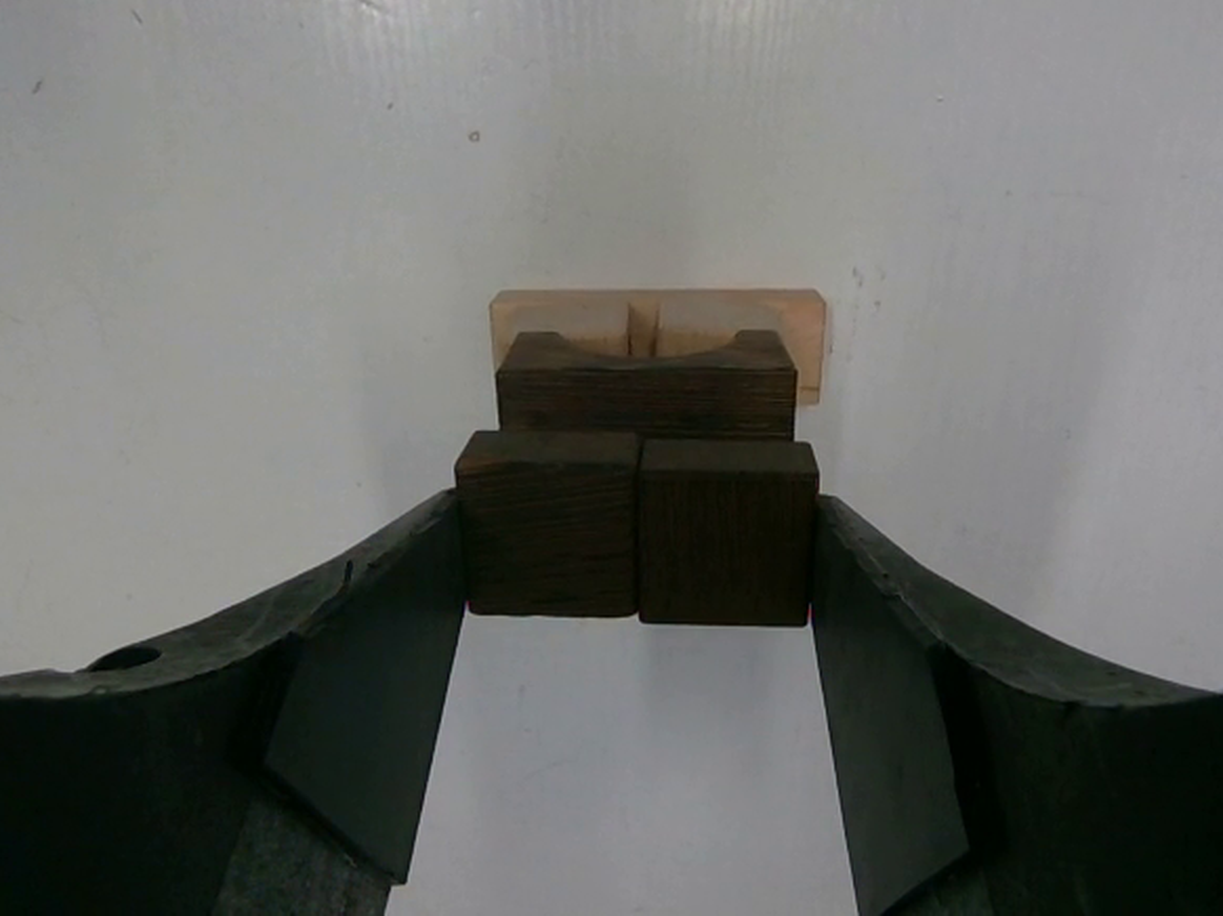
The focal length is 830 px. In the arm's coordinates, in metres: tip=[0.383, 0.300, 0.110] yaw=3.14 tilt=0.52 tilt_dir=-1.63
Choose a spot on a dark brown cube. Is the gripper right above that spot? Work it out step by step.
Dark brown cube: at (723, 505)
Where the gripper would land: (639, 509)
Offset right in the picture ~ 0.014 m
Offset up in the picture ~ 0.006 m
Picture right, in the arm's axes = (cos(yaw), sin(yaw)) = (cos(3.14), sin(3.14)) = (-1.000, 0.002)
Picture up, in the arm's axes = (-sin(yaw), cos(yaw)) = (-0.002, -1.000)
Move = offset right * picture right + offset up * picture up = 0.014 * (-1.000, 0.002) + 0.006 * (-0.002, -1.000) = (-0.014, -0.006) m
New position = tip + move = (0.383, 0.300) + (-0.014, -0.006) = (0.369, 0.294) m
Distance to move = sqrt((-0.014)**2 + (-0.006)**2) = 0.015 m
Lined up (within 0.02 m)? 0.015 < 0.02, so yes
